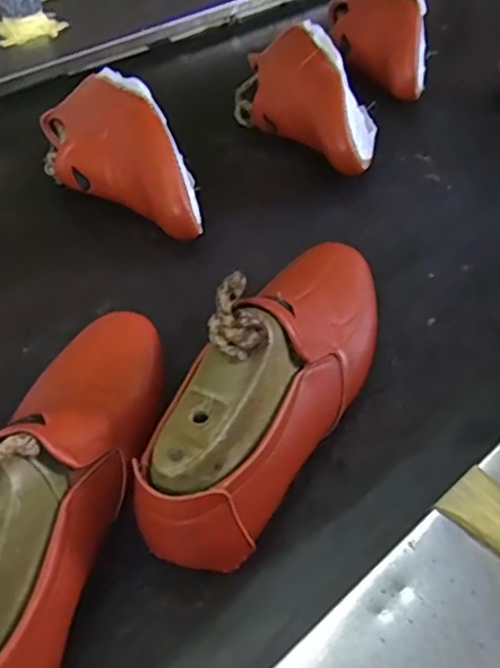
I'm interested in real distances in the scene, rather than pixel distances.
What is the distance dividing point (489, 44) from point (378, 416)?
977 mm

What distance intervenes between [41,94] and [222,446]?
63.2 cm

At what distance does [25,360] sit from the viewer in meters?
0.479

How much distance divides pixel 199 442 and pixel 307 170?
0.393 m

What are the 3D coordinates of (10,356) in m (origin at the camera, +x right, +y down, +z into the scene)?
(-0.180, 0.017, 0.480)

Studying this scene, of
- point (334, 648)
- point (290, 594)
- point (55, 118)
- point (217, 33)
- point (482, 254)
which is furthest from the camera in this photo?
point (217, 33)

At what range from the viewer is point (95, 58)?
83.8cm

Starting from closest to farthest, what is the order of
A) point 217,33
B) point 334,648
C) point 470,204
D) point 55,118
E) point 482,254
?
1. point 334,648
2. point 482,254
3. point 470,204
4. point 55,118
5. point 217,33

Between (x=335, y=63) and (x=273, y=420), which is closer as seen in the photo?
(x=273, y=420)

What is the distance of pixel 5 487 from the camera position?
293 millimetres

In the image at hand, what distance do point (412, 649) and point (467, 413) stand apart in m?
0.184

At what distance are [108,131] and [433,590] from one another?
0.469 meters

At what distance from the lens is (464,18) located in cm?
114.8

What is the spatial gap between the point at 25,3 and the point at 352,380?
70.5 centimetres

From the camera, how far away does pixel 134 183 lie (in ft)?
1.806

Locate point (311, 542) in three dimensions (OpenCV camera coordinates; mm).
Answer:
(36, 122, 369)

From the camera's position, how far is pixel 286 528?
372 mm

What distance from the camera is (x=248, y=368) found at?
341mm

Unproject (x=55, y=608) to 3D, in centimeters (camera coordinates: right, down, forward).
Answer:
(-9.3, 13.1, 30.3)

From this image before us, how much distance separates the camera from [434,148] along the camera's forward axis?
25.77 inches

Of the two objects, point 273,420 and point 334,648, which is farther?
point 273,420

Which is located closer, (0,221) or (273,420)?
(273,420)

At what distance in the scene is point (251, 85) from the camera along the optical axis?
68.9 centimetres
